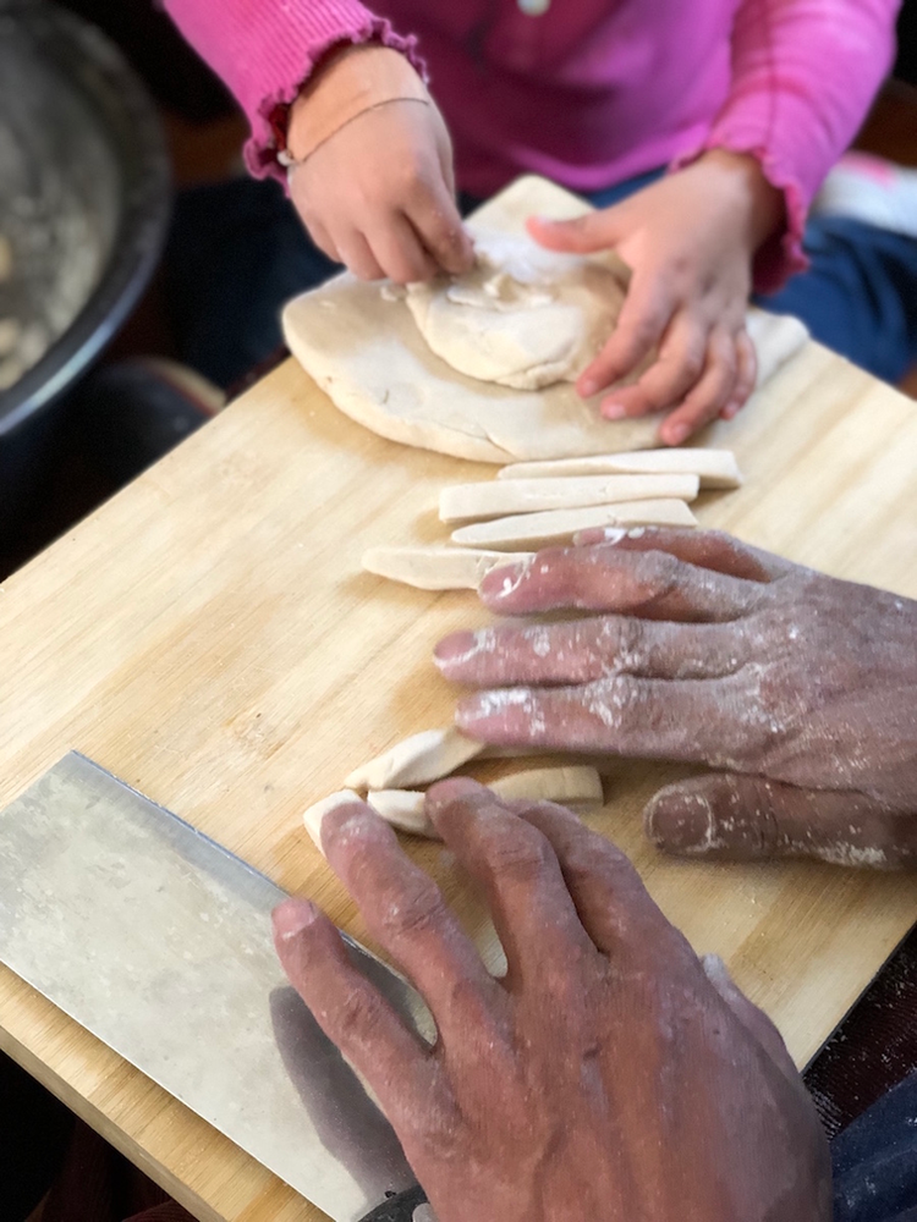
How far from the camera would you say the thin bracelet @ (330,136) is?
About 65.4 centimeters
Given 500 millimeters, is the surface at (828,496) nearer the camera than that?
No
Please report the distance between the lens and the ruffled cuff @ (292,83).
About 65.6 centimeters
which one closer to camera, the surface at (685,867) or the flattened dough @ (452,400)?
The surface at (685,867)
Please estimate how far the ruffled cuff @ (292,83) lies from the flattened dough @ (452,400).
About 14.4 centimeters
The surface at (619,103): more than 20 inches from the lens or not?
Yes
